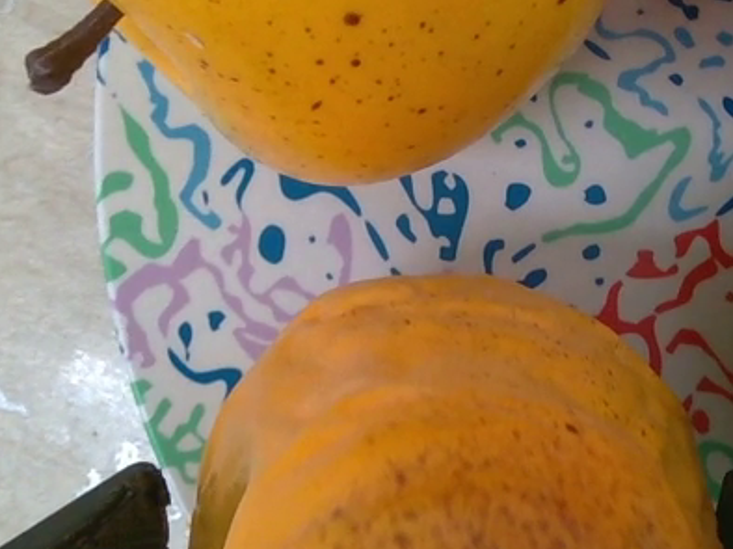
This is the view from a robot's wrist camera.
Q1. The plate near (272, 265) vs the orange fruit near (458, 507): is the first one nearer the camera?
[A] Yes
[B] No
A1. B

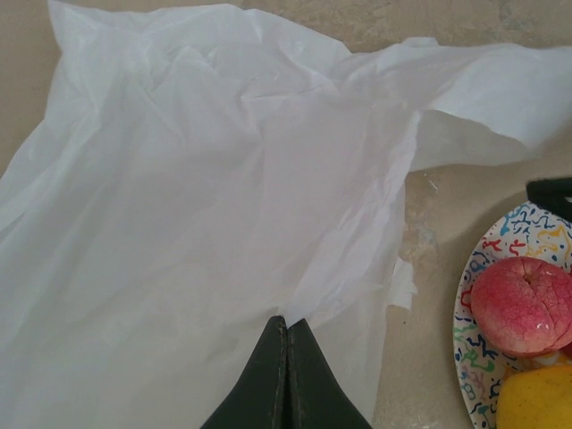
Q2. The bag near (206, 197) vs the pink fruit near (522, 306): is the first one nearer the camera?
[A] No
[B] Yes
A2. A

